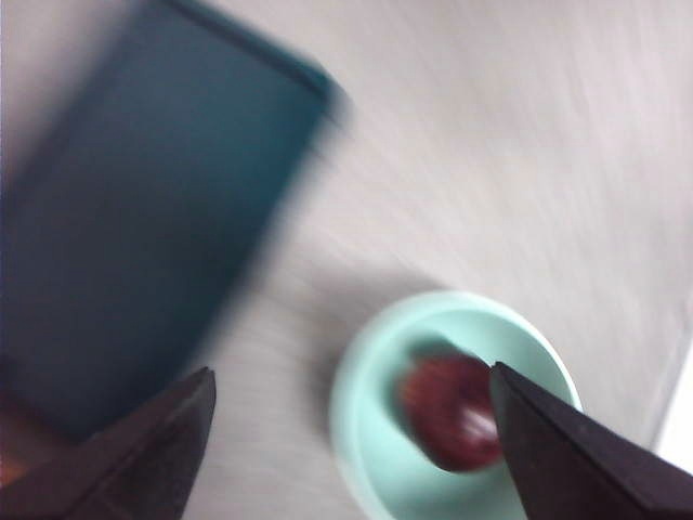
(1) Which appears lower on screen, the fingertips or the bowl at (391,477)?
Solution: The bowl at (391,477) is lower in the picture.
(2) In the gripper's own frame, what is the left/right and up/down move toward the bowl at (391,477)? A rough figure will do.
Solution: To line the gripper up with the bowl at (391,477), it should move 1 inch right and 6 inches down.
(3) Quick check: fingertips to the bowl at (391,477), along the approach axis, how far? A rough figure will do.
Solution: Counting only the direction the gripper points, the bowl at (391,477) is ahead of the jaw tips by 5 inches.
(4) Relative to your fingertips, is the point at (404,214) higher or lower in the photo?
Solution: The point at (404,214) is higher in the photo.
